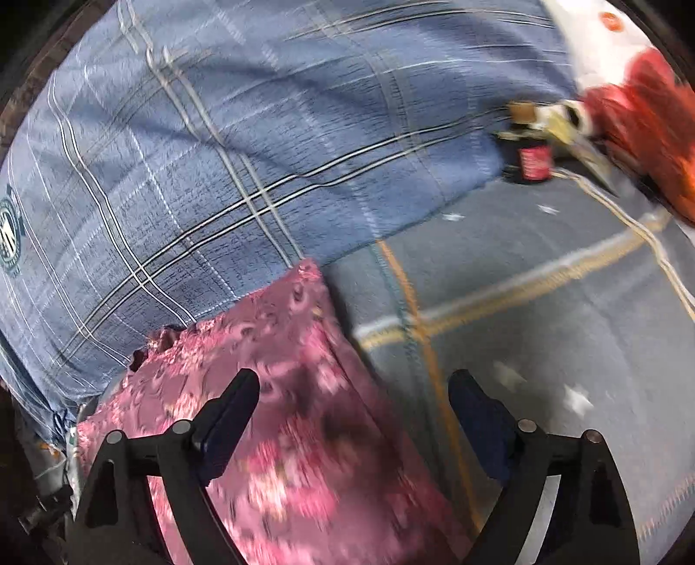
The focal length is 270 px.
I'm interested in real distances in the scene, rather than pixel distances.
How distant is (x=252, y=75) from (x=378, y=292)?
192 millimetres

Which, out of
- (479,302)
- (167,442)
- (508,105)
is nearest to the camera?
(167,442)

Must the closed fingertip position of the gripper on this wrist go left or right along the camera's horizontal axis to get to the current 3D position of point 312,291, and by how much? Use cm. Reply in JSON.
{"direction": "left", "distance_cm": 2.8}

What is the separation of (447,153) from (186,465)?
0.274 m

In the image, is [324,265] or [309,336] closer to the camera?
[309,336]

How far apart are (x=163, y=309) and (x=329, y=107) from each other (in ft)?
0.856

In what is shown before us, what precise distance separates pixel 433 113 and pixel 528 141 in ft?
0.354

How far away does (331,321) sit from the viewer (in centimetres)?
16.6

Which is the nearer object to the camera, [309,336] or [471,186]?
[309,336]

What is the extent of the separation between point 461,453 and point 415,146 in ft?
0.742

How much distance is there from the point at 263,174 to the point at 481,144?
21.0 cm

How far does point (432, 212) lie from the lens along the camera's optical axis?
0.766 feet

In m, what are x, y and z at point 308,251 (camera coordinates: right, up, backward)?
(-0.038, 0.041, -0.241)

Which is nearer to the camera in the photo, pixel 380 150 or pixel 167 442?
pixel 167 442

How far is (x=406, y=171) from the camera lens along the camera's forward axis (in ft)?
0.699

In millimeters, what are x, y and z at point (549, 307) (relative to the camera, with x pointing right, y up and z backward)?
(124, -7, -131)

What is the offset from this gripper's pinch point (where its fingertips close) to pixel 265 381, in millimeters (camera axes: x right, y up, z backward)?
(-49, -12, -12)

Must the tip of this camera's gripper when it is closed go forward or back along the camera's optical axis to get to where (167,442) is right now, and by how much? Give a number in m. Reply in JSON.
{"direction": "back", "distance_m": 0.073}

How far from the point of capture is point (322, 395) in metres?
0.130

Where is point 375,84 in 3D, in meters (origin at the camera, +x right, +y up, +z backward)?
(0.020, 0.164, -0.158)

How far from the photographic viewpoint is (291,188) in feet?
0.669

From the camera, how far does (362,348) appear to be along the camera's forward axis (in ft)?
0.519

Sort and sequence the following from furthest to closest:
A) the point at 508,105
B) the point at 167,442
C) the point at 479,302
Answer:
the point at 508,105
the point at 479,302
the point at 167,442

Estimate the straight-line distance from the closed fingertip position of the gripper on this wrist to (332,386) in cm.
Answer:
1.4

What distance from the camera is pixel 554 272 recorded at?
5.60 inches

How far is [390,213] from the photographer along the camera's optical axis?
23.4 cm

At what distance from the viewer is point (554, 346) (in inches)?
4.66
